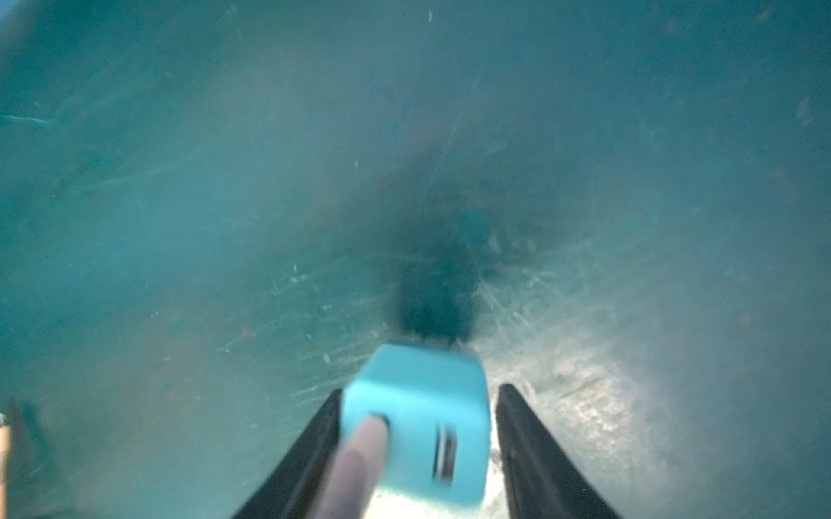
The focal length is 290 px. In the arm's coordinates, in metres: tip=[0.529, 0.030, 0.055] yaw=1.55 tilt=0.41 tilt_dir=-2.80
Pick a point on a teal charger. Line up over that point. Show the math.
Teal charger: at (422, 386)
Going straight down, the gripper lands at: (417, 409)
Offset right in the picture: about 0.003 m
Offset up in the picture: about 0.012 m
Picture right, in the arm's axes = (cos(yaw), sin(yaw)) = (cos(1.55), sin(1.55)) = (0.021, 1.000)
Picture up, in the arm's axes = (-sin(yaw), cos(yaw)) = (-1.000, 0.021)
Move = offset right * picture right + offset up * picture up = 0.003 * (0.021, 1.000) + 0.012 * (-1.000, 0.021) = (-0.012, 0.003) m
Target = tip + move = (0.529, 0.030) + (-0.012, 0.003) = (0.517, 0.033) m
Length of the move = sqrt((-0.012)^2 + 0.003^2) = 0.012 m
Already lined up (within 0.02 m)? 0.012 < 0.02, so yes
